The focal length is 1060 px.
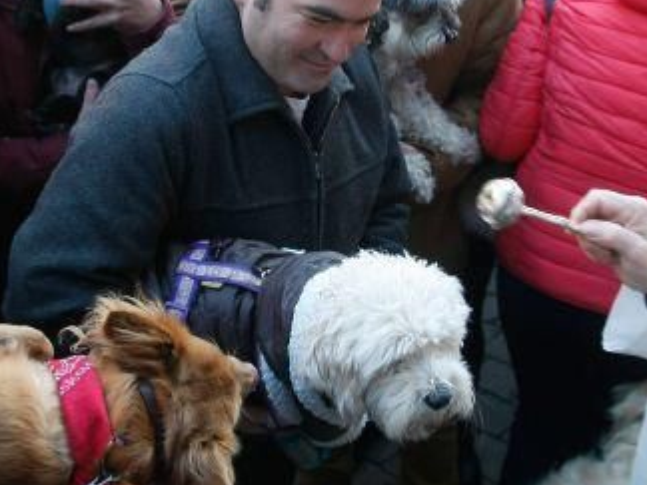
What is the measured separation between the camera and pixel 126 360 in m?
1.72

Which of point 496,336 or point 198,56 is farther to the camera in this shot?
point 496,336

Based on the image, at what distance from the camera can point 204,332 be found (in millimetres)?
2176

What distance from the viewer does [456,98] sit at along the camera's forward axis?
3.30 meters

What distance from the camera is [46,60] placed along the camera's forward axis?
9.04ft

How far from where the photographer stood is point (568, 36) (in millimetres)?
2913

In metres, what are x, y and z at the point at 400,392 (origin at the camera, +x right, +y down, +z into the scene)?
(0.14, 0.27, 2.02)

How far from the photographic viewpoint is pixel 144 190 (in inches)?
85.5

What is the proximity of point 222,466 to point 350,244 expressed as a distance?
3.07 ft

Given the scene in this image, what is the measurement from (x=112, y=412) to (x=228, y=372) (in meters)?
0.22

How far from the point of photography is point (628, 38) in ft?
9.11

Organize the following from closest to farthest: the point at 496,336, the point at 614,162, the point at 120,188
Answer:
the point at 120,188 < the point at 614,162 < the point at 496,336

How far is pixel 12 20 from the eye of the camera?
2.68 m

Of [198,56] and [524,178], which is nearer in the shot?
[198,56]

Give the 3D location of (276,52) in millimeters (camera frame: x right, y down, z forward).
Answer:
(-101, -406, 2223)

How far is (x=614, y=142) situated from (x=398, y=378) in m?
1.20

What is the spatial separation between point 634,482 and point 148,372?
4.00 ft

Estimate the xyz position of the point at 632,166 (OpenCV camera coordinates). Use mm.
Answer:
(827, -210, 2884)

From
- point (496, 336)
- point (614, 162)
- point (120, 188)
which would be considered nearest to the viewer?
point (120, 188)

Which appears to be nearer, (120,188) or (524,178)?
(120,188)

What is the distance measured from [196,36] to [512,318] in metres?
1.49

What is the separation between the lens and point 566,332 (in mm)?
3133

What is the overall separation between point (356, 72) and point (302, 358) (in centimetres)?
84
